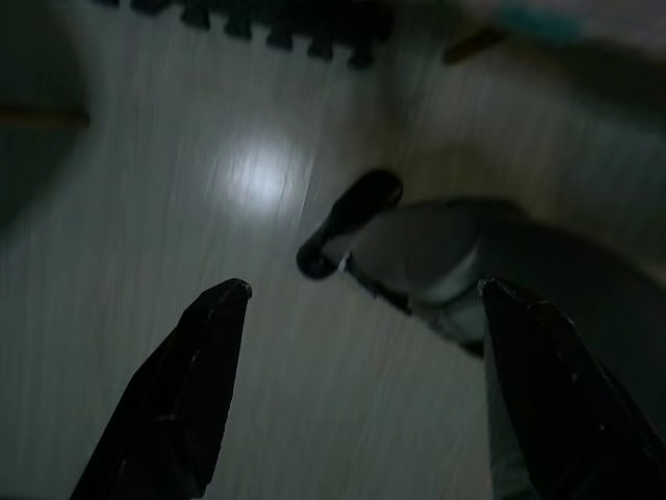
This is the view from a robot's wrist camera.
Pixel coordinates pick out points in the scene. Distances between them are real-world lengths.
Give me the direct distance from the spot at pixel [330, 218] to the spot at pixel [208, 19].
~0.311 metres
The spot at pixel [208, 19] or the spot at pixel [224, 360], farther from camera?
The spot at pixel [208, 19].
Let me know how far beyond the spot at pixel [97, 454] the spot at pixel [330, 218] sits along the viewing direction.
The spot at pixel [330, 218] is 0.558 metres farther back.
